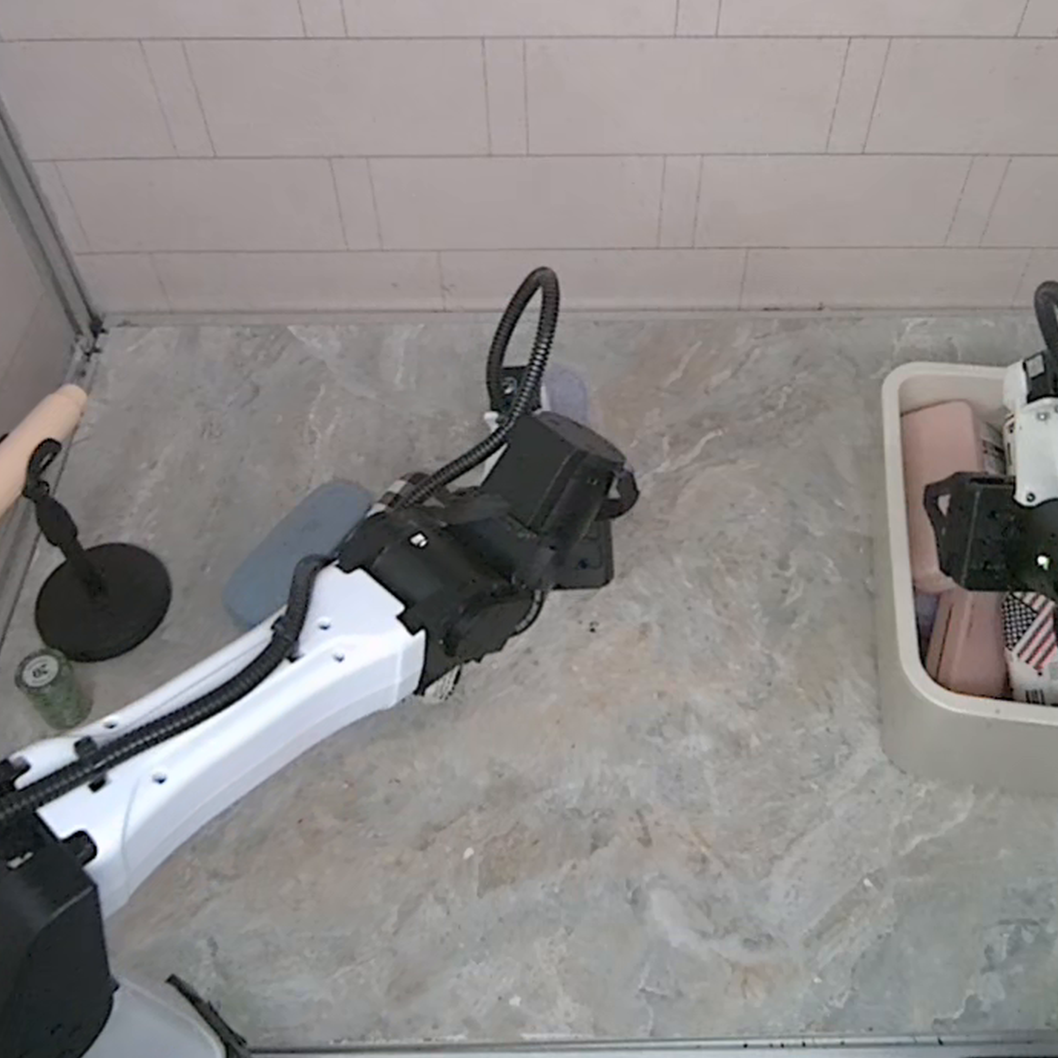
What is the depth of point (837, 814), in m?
0.88
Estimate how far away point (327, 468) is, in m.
1.09
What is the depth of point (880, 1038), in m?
0.79
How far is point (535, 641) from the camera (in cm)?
97.7
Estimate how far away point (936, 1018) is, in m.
0.79
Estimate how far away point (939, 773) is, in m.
0.90
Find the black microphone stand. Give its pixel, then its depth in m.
(101, 603), 0.970 m
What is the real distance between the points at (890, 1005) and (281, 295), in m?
0.89
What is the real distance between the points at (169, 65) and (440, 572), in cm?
68.1
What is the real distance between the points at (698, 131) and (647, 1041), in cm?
77.9
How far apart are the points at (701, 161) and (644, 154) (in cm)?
5.8
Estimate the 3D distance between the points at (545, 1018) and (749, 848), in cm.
19.4
